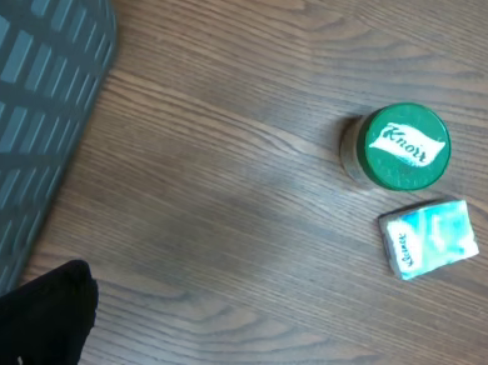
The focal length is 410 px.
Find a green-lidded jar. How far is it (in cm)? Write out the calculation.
Position in the image: (396, 151)
Opposite edges: (396, 104), (396, 190)
Apparent span = 190 - 104 = 86 px
Physical span: about 6.3 cm
Distance = focal length * physical span / apparent span = 410 * 6.3 / 86 = 30.0 cm
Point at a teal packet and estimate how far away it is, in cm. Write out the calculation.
Position in the image: (429, 235)
Opposite edges: (387, 250), (470, 226)
Apparent span = sqrt((470 - 387)^2 + (250 - 226)^2) = 86 px
Physical span: about 7.6 cm
Distance = focal length * physical span / apparent span = 410 * 7.6 / 86 = 36.2 cm
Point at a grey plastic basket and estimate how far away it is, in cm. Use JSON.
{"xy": [4, 19], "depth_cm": 17.8}
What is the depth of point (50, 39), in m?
0.223
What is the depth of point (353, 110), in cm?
38.1
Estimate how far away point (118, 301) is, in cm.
35.0
